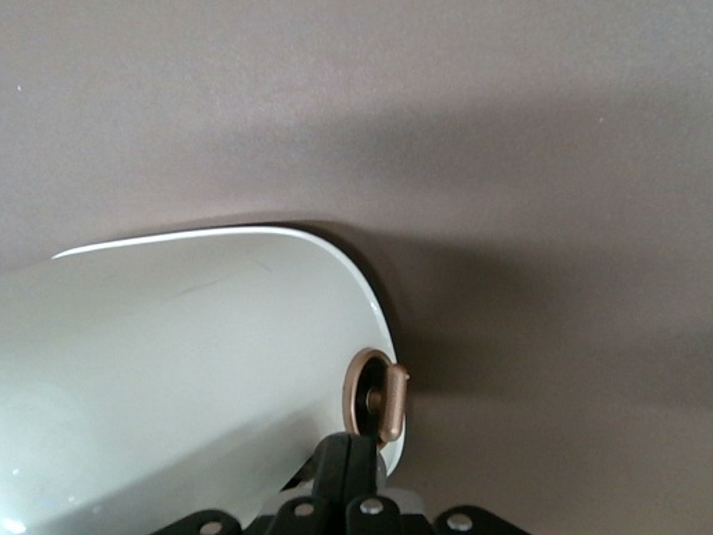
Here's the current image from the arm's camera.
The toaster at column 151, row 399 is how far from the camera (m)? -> Close to 0.134 meters.
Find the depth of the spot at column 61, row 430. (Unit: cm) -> 12.0 centimeters.
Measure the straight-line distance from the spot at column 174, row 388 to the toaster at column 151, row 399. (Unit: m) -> 0.007 meters or so.
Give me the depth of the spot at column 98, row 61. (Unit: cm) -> Somewhere near 27.3 centimeters.
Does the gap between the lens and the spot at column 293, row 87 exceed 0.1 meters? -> yes
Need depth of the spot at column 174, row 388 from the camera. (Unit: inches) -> Roughly 5.5 inches from the viewpoint.
